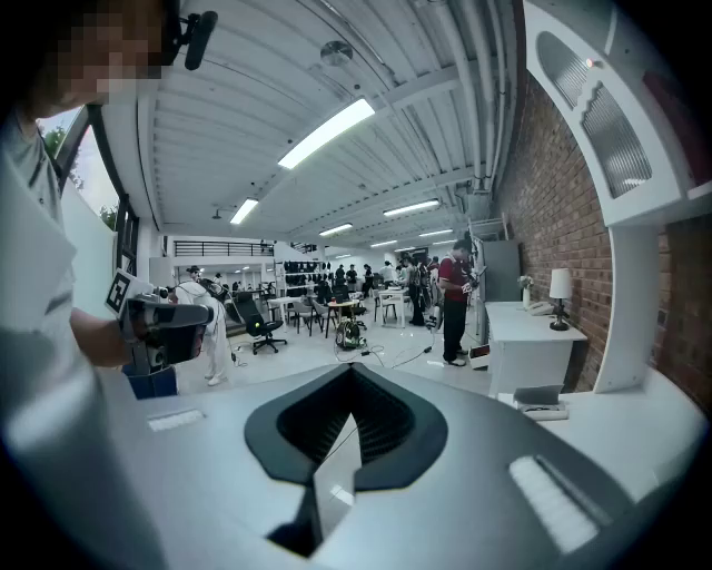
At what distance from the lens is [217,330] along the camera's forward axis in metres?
1.533

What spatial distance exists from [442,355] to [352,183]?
10.632 ft

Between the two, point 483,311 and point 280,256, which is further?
point 280,256

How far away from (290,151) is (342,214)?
2.673 meters

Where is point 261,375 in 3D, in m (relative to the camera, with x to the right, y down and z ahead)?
(-1.249, 1.256, 1.924)

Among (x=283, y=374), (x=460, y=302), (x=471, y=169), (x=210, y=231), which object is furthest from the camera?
(x=210, y=231)

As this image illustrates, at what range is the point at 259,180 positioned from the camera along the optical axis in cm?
234.6

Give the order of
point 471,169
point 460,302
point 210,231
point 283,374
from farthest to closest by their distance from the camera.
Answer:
1. point 210,231
2. point 471,169
3. point 283,374
4. point 460,302

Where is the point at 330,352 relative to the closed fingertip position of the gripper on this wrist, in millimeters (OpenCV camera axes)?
(-383, 1082, 2489)

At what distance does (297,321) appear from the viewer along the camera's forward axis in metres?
3.800

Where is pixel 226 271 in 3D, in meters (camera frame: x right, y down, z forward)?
(-3.413, -0.298, 3.832)

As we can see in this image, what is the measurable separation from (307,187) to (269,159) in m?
1.020

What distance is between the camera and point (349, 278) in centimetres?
444.6

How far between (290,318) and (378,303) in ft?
8.203

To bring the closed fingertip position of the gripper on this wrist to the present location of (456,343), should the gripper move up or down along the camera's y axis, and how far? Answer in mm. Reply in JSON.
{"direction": "down", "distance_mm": 688}

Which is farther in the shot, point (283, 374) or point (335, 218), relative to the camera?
point (335, 218)

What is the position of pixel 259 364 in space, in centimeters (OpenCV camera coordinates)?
(-145.0, 125.4, 221.7)

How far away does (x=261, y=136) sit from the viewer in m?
1.440

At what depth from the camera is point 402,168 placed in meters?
2.466

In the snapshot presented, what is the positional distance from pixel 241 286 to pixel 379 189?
4.122m

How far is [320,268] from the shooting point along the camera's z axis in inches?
177.36

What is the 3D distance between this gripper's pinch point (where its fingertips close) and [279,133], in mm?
2394

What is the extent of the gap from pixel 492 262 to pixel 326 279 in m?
3.646

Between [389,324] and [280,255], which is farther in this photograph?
[280,255]

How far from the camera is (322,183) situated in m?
2.789

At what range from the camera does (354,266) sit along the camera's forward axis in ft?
15.617

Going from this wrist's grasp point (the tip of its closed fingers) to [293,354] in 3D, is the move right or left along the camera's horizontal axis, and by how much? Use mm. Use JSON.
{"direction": "left", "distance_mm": 1010}
